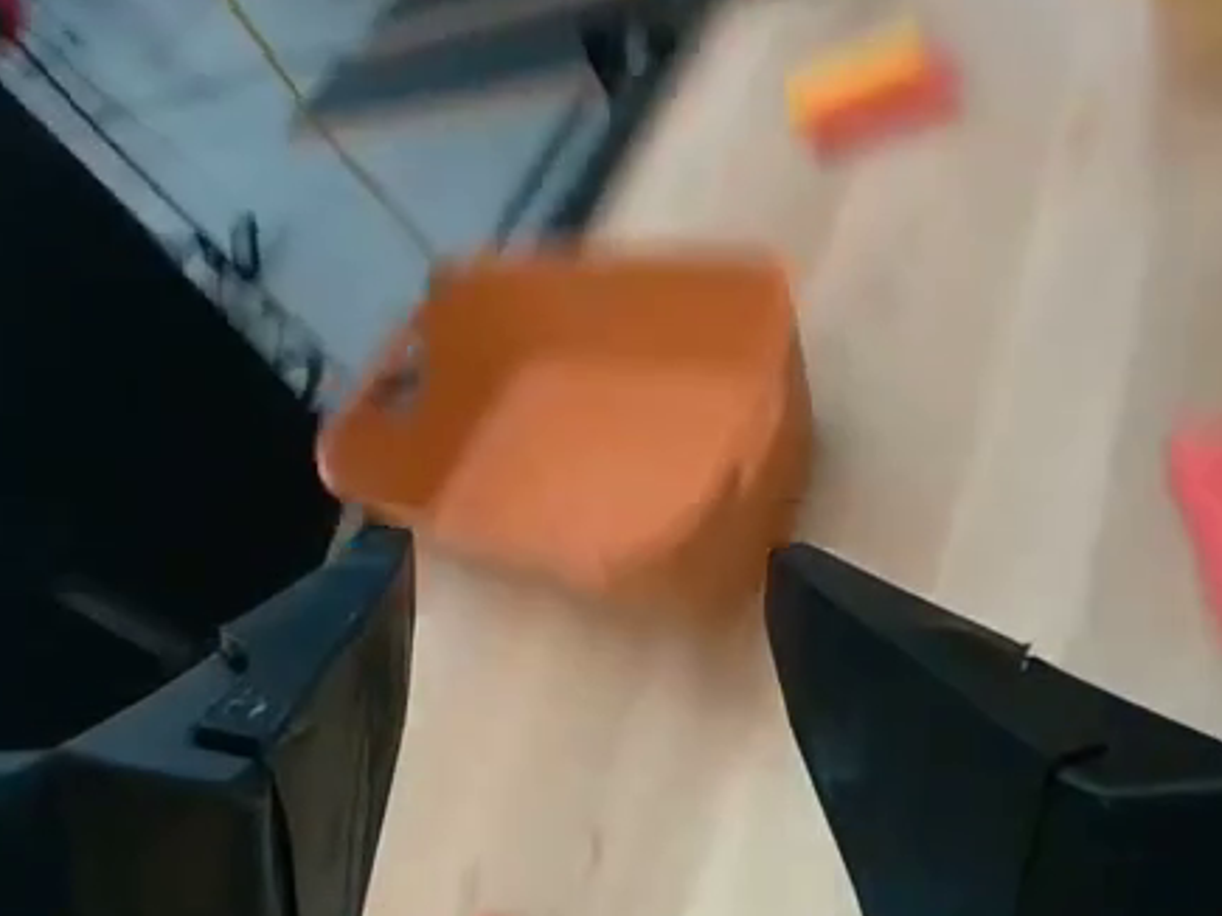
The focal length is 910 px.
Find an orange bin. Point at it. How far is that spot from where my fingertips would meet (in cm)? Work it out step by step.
Where the fingertips would meet: pixel (611, 593), depth ≈ 11.0 cm
Orange bin: pixel (577, 439), depth ≈ 45.3 cm
Ahead = object depth − fingertip depth = 45.3 − 11.0 = 34.3 cm
Right of the fingertips ≈ 1.5 cm
Down from the fingertips ≈ -1.6 cm
Distance = √(ahead² + right² + down²) = √(34.3² + 1.5² + (-1.6)²) = 34.4 cm
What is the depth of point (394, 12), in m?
3.287
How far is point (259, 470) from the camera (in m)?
1.636
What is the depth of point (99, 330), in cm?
138.6
